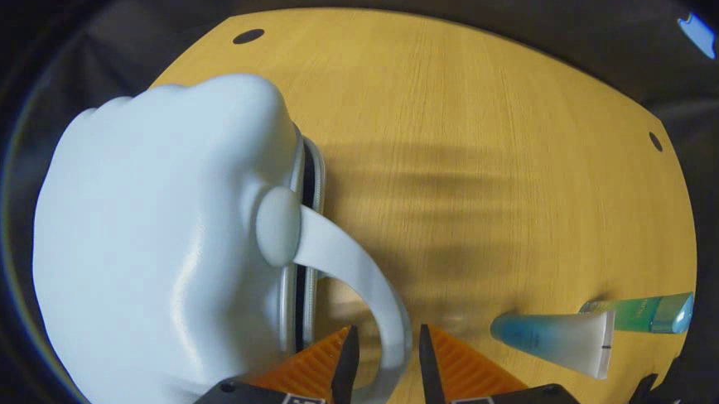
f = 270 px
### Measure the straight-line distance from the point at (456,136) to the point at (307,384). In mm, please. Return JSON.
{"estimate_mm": 288}

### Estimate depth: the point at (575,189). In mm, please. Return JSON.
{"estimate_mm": 248}

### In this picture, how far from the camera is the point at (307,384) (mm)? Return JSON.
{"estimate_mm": 76}

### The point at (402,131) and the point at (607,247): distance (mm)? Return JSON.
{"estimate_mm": 306}

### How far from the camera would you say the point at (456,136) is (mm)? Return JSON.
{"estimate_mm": 276}

